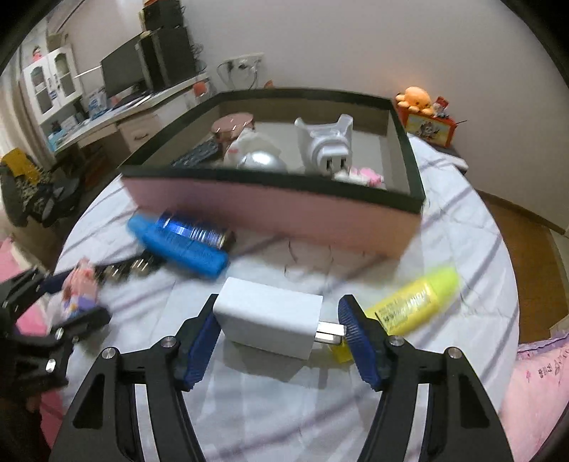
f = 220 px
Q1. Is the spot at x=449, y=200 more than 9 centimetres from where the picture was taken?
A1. yes

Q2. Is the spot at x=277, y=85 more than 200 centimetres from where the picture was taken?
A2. no

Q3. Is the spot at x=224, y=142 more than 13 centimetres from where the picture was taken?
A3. yes

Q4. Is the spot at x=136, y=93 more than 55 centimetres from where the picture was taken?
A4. yes

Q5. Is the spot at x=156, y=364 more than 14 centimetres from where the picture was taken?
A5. no

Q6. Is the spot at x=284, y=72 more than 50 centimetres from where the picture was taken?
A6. yes

